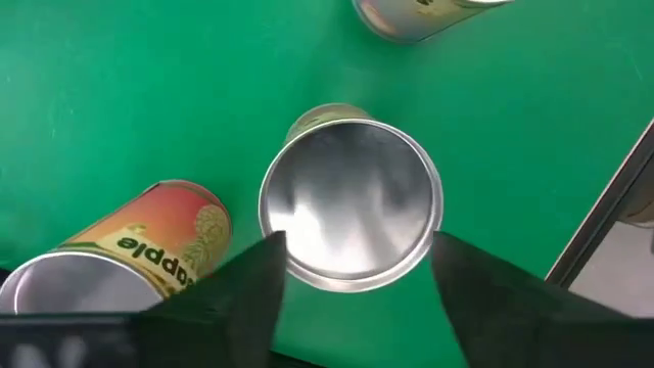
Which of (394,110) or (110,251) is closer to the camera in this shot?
(110,251)

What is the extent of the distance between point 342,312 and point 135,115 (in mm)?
202

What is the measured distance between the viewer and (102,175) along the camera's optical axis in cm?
22.0

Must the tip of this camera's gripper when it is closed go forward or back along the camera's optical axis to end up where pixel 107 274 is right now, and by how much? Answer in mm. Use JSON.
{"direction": "forward", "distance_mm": 22}

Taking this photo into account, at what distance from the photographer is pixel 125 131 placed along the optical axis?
212mm

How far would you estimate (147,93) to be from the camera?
8.05 inches

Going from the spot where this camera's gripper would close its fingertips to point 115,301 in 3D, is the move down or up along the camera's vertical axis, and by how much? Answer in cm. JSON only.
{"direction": "down", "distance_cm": 2.8}

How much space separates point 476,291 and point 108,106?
0.751 feet

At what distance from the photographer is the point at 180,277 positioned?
0.14 metres

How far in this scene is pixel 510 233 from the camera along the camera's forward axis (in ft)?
0.80

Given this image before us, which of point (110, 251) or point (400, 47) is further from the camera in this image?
point (400, 47)

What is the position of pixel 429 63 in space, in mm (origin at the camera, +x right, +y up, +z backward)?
(62, 77, -206)

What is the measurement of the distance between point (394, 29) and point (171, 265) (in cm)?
15.7

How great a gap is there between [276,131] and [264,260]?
0.14 metres

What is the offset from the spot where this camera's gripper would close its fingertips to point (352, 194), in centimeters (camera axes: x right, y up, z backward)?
(-0.2, 1.6, -1.9)

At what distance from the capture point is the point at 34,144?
8.30 inches

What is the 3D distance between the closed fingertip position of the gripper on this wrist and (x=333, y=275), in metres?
0.02

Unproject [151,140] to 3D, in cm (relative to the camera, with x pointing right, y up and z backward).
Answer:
(-11.6, 3.0, -21.4)

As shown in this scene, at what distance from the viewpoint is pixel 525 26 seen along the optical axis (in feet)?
0.66

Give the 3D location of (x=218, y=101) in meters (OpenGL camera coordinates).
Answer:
(-0.070, 0.054, -0.207)

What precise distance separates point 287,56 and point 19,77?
0.16 meters

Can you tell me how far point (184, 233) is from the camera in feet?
0.54

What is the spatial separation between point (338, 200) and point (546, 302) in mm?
79

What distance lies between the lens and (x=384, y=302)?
0.831ft

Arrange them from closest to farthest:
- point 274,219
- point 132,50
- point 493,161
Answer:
point 274,219
point 132,50
point 493,161

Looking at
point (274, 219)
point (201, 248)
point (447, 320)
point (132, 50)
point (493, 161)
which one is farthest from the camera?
point (447, 320)
